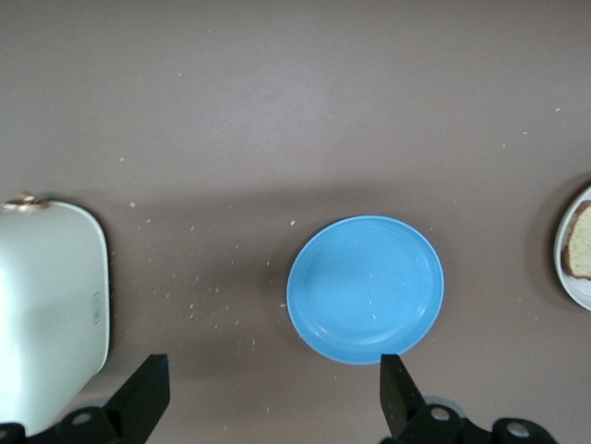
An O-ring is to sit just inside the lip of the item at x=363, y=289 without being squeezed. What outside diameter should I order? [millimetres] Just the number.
188
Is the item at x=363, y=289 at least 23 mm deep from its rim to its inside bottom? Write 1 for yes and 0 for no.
0
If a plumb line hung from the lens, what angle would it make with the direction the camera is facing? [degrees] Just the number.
12
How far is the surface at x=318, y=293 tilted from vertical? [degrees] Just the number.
86
